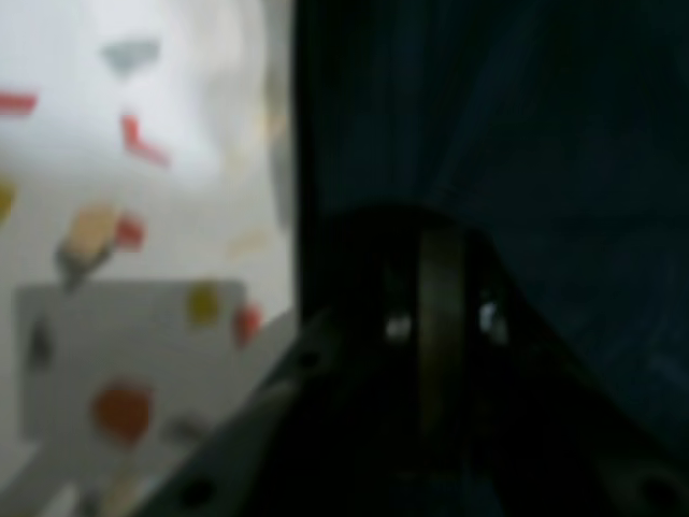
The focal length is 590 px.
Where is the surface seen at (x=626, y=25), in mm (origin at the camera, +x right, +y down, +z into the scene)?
(52, -43, 103)

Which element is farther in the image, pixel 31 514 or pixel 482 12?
pixel 31 514

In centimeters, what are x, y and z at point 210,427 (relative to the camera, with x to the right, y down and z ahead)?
(-2.8, 3.6, 12.7)

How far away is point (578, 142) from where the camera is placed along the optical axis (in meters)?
0.108

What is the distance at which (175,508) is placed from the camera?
0.214 feet

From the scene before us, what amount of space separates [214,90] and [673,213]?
0.092m

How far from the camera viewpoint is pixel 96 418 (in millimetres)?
129

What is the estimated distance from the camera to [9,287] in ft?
0.411

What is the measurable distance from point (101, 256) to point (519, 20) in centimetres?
9.1

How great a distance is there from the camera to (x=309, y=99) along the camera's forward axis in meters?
0.115

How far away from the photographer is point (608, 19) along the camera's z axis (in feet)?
0.339

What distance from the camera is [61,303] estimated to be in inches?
4.92

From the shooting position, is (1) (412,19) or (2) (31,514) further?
(2) (31,514)

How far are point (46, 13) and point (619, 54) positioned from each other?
10.4 centimetres

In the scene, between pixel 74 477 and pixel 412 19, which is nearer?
pixel 412 19

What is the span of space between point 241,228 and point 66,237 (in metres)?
0.033

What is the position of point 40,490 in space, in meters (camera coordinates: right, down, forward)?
(-0.064, 0.050, 0.132)

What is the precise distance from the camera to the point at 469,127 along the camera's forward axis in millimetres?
109

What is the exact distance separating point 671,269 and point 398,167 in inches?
2.35

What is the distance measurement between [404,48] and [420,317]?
0.049 m

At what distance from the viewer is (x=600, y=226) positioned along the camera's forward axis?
4.36 inches
